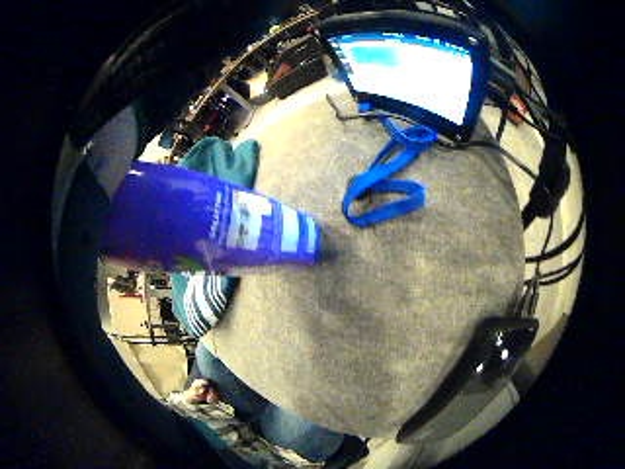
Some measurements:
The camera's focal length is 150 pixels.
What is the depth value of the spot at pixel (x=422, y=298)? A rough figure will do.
approximately 8 cm
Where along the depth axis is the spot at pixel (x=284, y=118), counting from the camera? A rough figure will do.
approximately 21 cm
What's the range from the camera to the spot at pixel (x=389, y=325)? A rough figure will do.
approximately 9 cm
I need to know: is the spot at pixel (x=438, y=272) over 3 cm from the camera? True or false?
true
